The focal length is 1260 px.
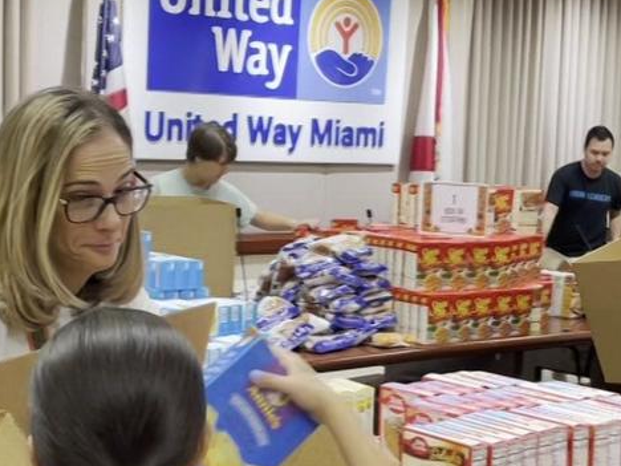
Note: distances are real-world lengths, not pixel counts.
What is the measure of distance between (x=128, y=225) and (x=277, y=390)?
506mm

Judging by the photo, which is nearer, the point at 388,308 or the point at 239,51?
the point at 388,308

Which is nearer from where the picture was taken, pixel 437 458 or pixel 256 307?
pixel 437 458

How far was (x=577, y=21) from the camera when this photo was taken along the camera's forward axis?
28.1ft

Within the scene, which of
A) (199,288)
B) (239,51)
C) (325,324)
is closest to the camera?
(199,288)

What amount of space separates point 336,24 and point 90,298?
5.79 meters

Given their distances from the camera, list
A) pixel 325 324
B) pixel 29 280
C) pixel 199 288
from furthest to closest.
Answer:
pixel 325 324
pixel 199 288
pixel 29 280

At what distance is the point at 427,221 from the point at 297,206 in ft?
10.0

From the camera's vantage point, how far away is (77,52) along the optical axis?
6451 mm

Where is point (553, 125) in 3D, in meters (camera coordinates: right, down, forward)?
(1.65, -0.73, 8.50)

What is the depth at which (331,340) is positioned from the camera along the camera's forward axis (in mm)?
3933

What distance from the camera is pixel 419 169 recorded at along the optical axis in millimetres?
7787

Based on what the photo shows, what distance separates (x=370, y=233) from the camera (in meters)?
4.27

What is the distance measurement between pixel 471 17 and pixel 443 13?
34 cm

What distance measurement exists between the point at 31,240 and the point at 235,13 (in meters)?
5.39

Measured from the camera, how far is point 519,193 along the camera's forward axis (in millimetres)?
4296

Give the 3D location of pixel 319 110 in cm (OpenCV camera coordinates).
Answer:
(5, -71, 731)

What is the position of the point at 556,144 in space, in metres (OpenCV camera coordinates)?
(1.67, -0.60, 8.55)

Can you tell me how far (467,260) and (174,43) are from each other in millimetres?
2921

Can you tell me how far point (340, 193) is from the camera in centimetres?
757

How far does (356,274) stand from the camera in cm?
404

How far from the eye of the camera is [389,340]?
4007 millimetres

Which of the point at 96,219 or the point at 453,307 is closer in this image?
the point at 96,219
